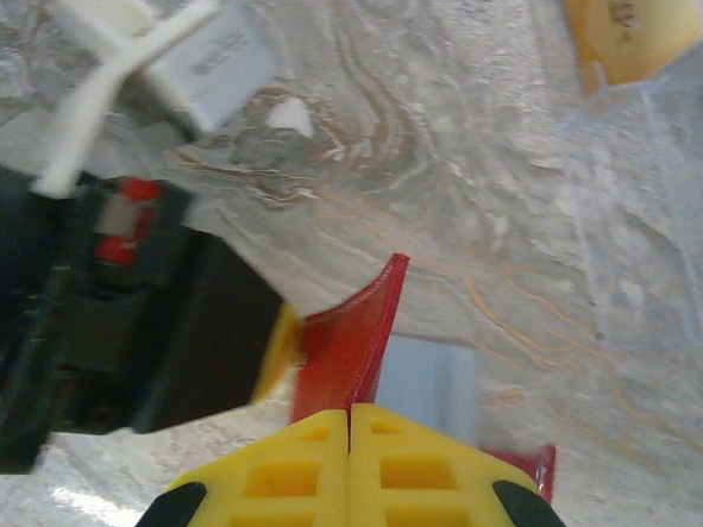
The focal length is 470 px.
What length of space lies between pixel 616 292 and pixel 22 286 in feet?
0.681

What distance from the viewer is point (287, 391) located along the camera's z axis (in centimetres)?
18.8

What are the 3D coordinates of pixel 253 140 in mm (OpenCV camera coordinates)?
(-44, -55, 208)

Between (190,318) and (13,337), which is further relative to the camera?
(190,318)

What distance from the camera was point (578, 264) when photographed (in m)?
0.197

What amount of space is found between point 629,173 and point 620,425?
0.107 metres

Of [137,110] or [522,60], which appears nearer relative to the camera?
[137,110]

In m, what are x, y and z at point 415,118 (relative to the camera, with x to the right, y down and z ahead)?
(0.029, -0.066, 0.209)

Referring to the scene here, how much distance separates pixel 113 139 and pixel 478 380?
0.191m

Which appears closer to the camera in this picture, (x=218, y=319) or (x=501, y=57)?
(x=218, y=319)

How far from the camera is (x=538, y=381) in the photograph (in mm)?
189

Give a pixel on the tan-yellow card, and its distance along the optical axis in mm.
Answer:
(633, 18), 181 mm

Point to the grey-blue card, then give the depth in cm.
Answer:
[430,387], 18.8 cm

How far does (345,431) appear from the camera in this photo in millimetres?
80

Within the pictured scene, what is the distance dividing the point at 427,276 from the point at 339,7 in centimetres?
13.5

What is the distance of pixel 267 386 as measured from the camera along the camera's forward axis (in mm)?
154

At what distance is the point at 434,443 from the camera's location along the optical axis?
0.247ft

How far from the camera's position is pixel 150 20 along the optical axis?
129 mm

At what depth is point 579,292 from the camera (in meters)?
0.195
